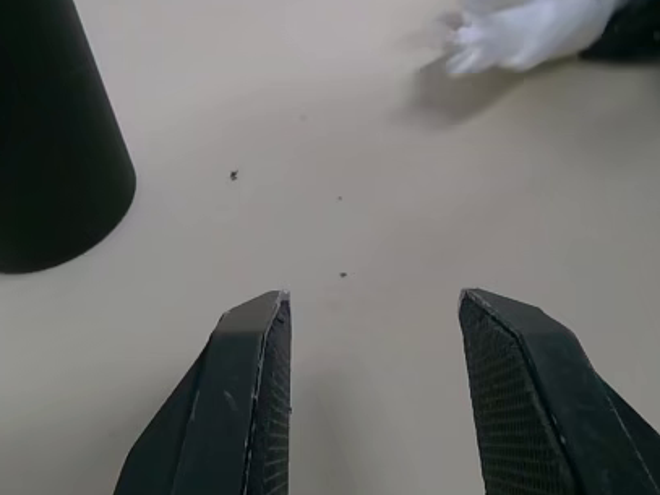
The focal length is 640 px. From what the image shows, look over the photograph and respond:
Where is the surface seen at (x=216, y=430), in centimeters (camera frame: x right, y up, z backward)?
(-1.2, -1.9, -6.7)

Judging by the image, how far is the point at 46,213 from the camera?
0.595ft

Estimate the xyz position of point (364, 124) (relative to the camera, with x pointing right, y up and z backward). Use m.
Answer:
(0.011, 0.042, -0.220)

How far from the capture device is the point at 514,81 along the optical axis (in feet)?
0.74

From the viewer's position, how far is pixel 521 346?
78 mm

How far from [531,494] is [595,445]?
1.1 centimetres

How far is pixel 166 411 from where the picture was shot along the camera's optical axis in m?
0.07

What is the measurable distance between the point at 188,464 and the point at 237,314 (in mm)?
28

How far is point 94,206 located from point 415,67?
12.4 cm

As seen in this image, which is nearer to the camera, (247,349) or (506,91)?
(247,349)

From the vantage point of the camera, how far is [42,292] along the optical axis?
187 mm

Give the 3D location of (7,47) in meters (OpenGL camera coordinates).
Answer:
(-0.075, 0.046, -0.148)

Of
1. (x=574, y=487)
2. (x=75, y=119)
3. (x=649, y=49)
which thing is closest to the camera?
(x=574, y=487)

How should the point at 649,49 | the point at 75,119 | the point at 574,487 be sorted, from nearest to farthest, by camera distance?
the point at 574,487 → the point at 75,119 → the point at 649,49

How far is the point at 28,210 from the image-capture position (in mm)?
178

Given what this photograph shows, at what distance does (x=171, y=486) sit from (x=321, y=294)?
0.353 ft

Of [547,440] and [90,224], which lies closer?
[547,440]

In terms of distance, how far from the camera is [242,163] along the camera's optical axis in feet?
0.71

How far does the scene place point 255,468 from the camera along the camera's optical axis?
6.5cm

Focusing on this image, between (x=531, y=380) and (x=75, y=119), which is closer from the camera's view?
(x=531, y=380)

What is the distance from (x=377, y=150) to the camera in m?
0.21
